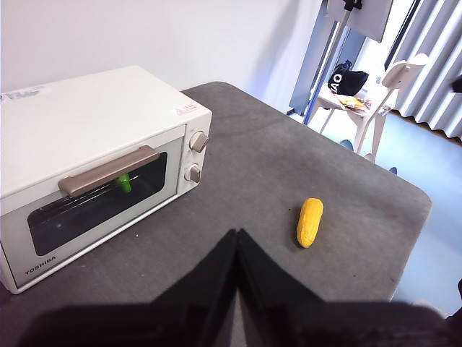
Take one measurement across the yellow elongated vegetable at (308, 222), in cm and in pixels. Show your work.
Real size ≈ 4.6 cm
Opposite edges: (298, 220), (320, 225)
Apparent size = √((320 - 298)² + (225 - 220)²) = 23 px
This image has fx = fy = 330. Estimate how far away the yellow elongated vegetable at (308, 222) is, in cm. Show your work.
Distance from the camera = focal length · real size / apparent size = 330 · 4.6 / 23 = 66.0 cm
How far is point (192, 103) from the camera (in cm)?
58.1
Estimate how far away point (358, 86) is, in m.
2.195
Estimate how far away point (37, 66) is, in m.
0.667
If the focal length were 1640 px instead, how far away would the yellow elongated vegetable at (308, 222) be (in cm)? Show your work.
Distance from the camera = focal length · real size / apparent size = 1640 · 4.6 / 23 = 328.0 cm
